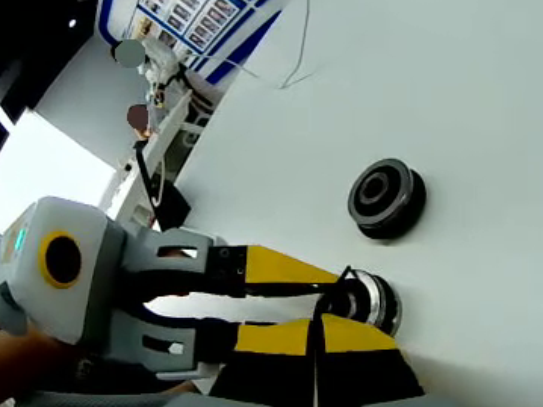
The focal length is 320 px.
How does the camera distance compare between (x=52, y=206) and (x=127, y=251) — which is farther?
(x=127, y=251)

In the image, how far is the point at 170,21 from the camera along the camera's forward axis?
301.8 centimetres

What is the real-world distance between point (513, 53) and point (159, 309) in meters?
0.47

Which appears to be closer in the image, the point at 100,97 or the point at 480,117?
the point at 480,117

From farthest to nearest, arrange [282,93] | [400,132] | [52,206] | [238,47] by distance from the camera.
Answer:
[238,47] → [282,93] → [400,132] → [52,206]

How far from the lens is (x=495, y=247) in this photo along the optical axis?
4.40 inches

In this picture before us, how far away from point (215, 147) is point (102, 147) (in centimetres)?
397.6

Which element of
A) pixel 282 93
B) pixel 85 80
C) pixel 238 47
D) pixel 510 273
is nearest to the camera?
pixel 510 273

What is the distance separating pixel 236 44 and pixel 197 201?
3074 mm

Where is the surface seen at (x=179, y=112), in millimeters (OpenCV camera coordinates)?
(-642, -599, 2058)

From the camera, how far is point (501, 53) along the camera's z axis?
148 mm

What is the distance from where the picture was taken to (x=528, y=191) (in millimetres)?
107

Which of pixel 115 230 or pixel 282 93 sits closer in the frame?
pixel 115 230

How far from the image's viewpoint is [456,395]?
9.4 cm

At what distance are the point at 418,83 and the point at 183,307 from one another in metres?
0.32

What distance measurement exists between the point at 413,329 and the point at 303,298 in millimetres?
83

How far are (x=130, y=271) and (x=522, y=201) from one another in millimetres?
200

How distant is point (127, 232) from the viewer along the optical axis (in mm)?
180

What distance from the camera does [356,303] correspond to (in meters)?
0.13

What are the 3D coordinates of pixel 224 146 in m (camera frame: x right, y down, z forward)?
(-0.080, -0.095, 0.528)

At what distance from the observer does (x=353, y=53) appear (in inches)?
12.54

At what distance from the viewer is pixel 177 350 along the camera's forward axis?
0.14 metres

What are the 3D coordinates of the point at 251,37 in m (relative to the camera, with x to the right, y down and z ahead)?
(-0.239, -1.651, 2.898)
